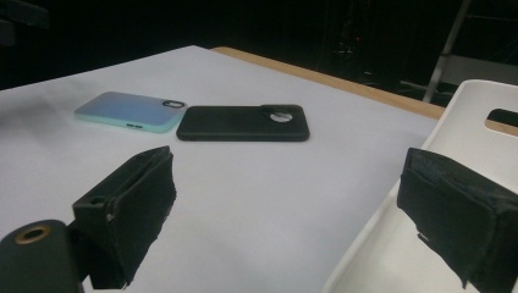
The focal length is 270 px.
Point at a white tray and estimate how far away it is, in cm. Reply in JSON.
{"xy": [389, 264], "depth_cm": 19.4}
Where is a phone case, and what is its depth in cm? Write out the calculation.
Pixel: (266, 122)
Edges: (181, 123), (306, 123)
Size in pixels = 306 - 181 = 125 px
Real size: about 15.9 cm
Distance from the camera = focal length * real size / size in pixels = 270 * 15.9 / 125 = 34.3 cm
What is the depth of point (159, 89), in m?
0.45
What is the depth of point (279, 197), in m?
0.25
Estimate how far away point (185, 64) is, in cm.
54.9
